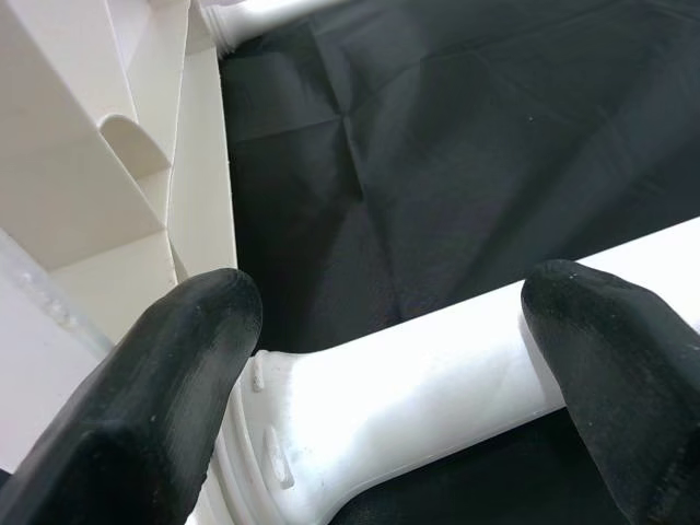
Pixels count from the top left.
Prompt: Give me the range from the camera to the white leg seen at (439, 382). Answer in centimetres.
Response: 11.2 cm

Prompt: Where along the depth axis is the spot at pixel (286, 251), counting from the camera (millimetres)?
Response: 208 mm

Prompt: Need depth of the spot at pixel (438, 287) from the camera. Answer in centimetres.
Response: 16.6 cm

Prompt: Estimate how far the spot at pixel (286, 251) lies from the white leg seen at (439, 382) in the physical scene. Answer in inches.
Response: 4.5 in

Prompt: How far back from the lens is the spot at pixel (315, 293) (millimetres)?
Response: 182 mm

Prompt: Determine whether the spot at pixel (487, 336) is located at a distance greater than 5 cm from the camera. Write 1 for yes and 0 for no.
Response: 1

